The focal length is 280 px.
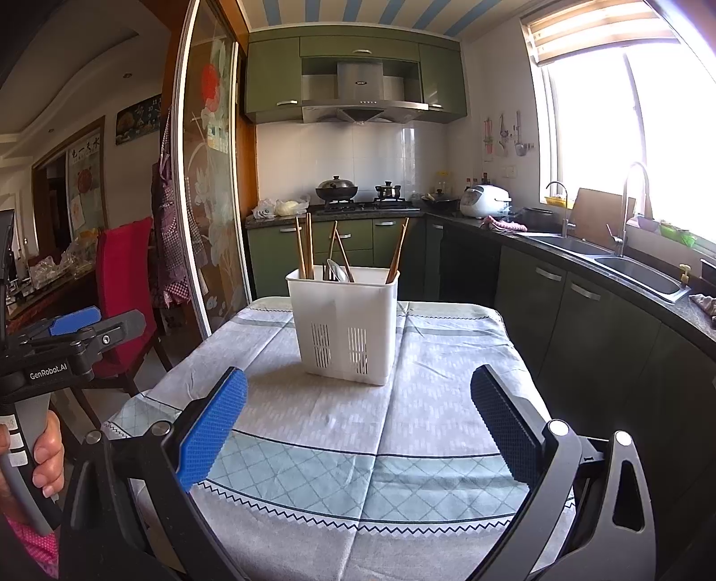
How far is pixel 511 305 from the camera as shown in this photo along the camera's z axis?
41.49 inches

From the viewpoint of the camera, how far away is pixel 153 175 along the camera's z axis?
100.1cm

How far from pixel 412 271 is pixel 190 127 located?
1716mm

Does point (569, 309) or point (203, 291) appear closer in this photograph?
point (569, 309)

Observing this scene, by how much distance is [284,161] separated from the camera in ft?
6.818

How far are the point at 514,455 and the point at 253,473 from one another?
277mm

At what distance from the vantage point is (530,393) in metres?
0.324

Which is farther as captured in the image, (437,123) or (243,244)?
(437,123)

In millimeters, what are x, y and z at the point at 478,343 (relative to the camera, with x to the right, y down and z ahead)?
(222, 88, 460)

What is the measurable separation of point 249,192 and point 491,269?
185.3 centimetres

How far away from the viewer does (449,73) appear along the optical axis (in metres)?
1.612

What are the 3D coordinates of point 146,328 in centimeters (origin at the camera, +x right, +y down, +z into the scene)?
(-100.8, 16.2, 104.2)

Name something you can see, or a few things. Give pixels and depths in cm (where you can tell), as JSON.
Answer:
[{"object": "checked tablecloth", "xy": [313, 447], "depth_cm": 28.2}, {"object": "sink", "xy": [640, 267]}, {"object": "white utensil caddy", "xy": [344, 322], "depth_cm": 35.0}]

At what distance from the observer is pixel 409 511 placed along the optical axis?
198 millimetres

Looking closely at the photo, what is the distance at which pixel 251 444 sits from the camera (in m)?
0.280

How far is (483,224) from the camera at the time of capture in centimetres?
118.7

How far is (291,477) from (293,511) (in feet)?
0.143

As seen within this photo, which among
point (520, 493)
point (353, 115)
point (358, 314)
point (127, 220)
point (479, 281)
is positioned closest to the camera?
point (520, 493)
